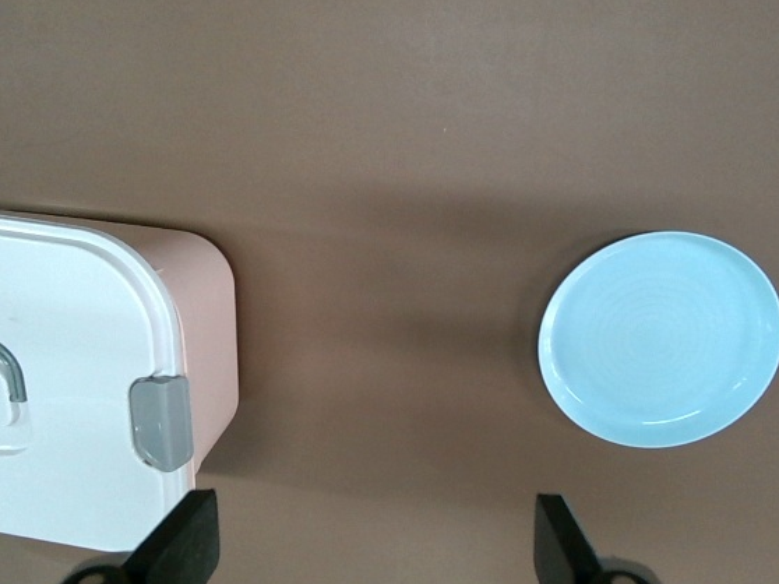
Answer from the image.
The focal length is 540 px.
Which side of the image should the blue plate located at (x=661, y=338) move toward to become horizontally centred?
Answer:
Left.
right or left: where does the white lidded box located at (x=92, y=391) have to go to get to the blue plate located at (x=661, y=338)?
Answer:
Right.
